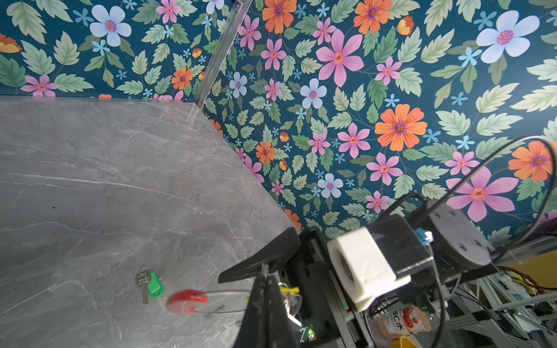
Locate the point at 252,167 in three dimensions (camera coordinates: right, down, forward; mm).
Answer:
(-65, -35, 833)

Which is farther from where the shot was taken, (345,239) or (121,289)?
(121,289)

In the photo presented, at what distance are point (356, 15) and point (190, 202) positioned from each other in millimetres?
651

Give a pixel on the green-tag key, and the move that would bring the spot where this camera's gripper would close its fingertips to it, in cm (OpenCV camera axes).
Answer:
[152,286], offset (-21.4, 14.2, 27.1)

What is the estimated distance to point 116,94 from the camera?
596 mm

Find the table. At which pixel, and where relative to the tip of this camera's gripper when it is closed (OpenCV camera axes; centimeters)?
[90, 180], offset (-37.1, -4.2, 31.6)

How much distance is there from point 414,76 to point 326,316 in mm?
588

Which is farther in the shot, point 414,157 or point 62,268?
point 414,157

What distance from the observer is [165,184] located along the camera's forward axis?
0.511m

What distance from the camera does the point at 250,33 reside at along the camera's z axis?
68.5 centimetres

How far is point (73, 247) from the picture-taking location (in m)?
0.333

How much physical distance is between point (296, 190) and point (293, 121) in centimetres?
24.5

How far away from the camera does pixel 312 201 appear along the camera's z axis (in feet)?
2.426

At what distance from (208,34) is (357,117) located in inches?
22.11

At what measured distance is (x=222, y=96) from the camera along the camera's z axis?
2.662ft

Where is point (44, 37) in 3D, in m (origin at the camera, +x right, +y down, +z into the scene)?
(-0.467, -0.273, 0.407)

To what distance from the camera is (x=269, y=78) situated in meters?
0.694

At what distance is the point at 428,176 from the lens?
1.779 ft
